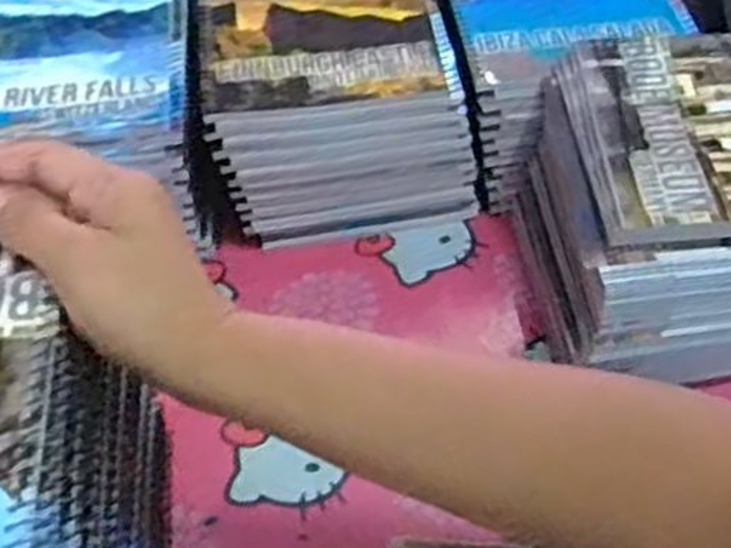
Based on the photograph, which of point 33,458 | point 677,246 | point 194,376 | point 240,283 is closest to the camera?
point 33,458

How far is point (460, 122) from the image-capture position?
601 mm

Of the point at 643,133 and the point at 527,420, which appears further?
the point at 643,133

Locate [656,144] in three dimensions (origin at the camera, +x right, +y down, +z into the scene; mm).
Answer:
(158, -70, 515)

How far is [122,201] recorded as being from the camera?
0.391 m

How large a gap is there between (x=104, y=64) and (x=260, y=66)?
0.304 ft

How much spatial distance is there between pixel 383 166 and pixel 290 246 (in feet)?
0.287

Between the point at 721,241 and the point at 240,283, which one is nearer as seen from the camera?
the point at 721,241

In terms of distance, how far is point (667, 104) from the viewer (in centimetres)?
52.8

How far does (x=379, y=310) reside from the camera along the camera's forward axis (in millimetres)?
632

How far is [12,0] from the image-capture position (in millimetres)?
641

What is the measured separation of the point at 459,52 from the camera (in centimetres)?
60.0

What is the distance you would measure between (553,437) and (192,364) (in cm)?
13.8

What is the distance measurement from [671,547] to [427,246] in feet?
1.107

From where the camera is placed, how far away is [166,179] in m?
0.585

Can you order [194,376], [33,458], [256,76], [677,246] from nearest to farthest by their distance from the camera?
[33,458] → [194,376] → [677,246] → [256,76]

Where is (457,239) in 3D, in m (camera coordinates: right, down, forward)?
(0.063, -0.024, 0.659)

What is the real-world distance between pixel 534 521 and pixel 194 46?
1.232ft

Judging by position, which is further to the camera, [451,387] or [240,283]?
[240,283]

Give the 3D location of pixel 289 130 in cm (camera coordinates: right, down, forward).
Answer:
(-4.5, -8.6, 58.8)

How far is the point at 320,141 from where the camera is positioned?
1.967 feet

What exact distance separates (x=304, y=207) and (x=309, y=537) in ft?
0.689

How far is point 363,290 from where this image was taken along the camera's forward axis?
64.0cm
